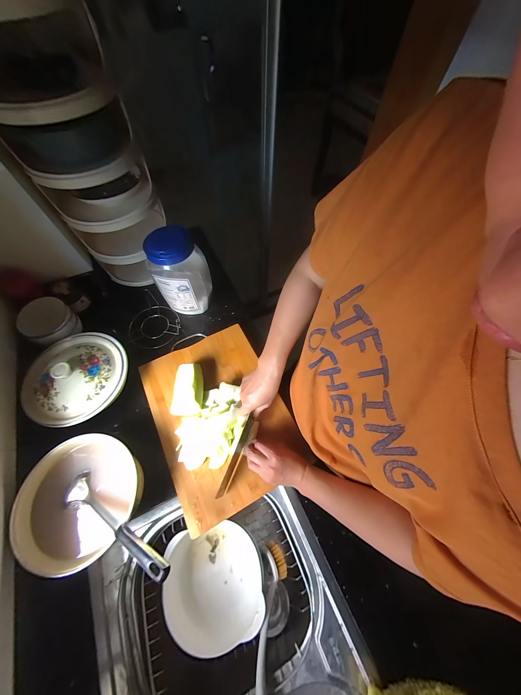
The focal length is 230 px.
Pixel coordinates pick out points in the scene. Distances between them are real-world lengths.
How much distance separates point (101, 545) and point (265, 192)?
145.7 cm

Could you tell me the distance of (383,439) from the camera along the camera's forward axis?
0.24 meters

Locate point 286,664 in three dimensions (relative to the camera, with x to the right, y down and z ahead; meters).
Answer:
(0.045, 0.547, 0.395)

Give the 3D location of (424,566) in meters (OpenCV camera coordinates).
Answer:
(0.187, 0.250, 0.261)

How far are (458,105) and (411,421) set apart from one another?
248 mm

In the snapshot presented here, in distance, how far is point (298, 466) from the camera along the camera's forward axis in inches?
16.87

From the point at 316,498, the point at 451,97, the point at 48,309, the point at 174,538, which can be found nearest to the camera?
the point at 451,97

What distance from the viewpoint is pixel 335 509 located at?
37.9cm

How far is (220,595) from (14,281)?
2.983 feet

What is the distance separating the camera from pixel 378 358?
24.4 centimetres

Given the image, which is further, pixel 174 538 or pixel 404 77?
pixel 404 77

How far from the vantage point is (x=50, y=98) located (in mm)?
376

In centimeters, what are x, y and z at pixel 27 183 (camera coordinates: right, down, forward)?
(-47.7, -33.6, 47.0)

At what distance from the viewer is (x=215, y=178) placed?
3.289ft

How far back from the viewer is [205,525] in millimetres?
444

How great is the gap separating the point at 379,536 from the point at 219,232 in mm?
1380

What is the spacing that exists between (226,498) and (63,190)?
73.7 centimetres

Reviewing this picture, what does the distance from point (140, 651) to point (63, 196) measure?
2.962 ft

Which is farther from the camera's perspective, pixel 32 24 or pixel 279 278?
pixel 279 278

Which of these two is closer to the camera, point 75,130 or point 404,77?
point 75,130

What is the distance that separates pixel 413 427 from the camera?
21.5 cm

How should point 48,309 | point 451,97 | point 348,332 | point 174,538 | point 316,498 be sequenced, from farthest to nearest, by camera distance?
point 48,309, point 174,538, point 316,498, point 348,332, point 451,97

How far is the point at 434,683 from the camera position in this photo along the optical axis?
1.204ft
